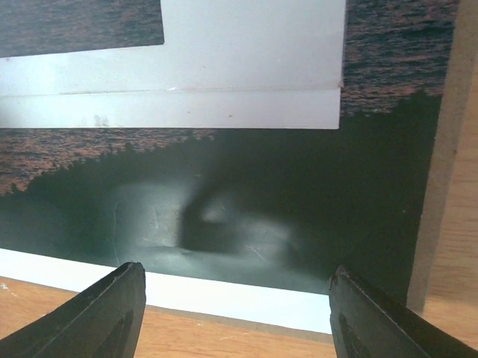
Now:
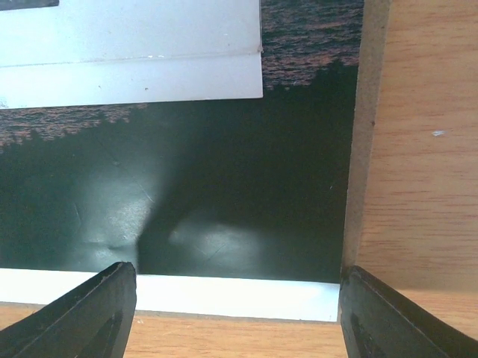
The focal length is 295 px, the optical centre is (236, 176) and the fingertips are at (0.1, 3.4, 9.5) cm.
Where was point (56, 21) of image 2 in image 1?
[160, 56]
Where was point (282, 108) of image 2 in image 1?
[360, 133]
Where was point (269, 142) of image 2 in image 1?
[343, 165]
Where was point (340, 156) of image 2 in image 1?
[416, 182]
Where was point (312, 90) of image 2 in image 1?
[393, 118]
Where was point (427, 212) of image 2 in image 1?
out of view
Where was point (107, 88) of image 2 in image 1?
[196, 114]
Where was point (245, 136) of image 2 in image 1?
[319, 158]
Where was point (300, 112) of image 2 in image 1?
[378, 138]
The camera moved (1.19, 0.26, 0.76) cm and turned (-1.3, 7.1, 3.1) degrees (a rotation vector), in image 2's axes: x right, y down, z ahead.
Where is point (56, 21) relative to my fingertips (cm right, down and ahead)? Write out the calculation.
In image 1: (160, 56)
Lens distortion: small
Corrected for the turn = (160, 56) rotated by (1.3, -7.1, -3.1) degrees = (112, 48)
Disparity in x = 112 - 56 = 56 px
Pixels from centre = 112 - 236 = -124 px
Depth = (focal length · move right - pixels from centre · move ahead) / disparity = (295 · 1.19 - (-124) · 0.76) / 56 = (351.05 - (-94.24)) / 56 = 445.29 / 56 = 8.0 cm
Right of the camera = (x - centre x) · depth / focal length = (56 - 236) · 8.0 / 295 = -4.9 cm
Down from the camera = (y - centre y) · depth / focal length = (21 - 176) · 8.0 / 295 = -4.2 cm
Offset = (right, down, depth) - fingertips = (-4.9, -4.2, 8.0) - (0.1, 3.4, 9.5) = (-5.0, -7.6, -1.5) cm
If I closed now, would that point be between the fingertips? no
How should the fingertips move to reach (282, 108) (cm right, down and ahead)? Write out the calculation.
In image 1: (360, 133)
Lens distortion: small
Corrected for the turn = (360, 133) rotated by (1.3, -7.1, -3.1) degrees = (317, 123)
Disparity in x = 317 - 282 = 35 px
Pixels from centre = 317 - 236 = 81 px
Depth = (focal length · move right - pixels from centre · move ahead) / disparity = (295 · 1.19 - 81 · 0.76) / 35 = (351.05 - 61.56) / 35 = 289.49 / 35 = 8.3 cm
Right of the camera = (x - centre x) · depth / focal length = (282 - 236) · 8.3 / 295 = 1.3 cm
Down from the camera = (y - centre y) · depth / focal length = (108 - 176) · 8.3 / 295 = -1.9 cm
Offset = (right, down, depth) - fingertips = (1.3, -1.9, 8.3) - (0.1, 3.4, 9.5) = (1.2, -5.3, -1.2) cm
If I closed now, would that point be between the fingertips? no
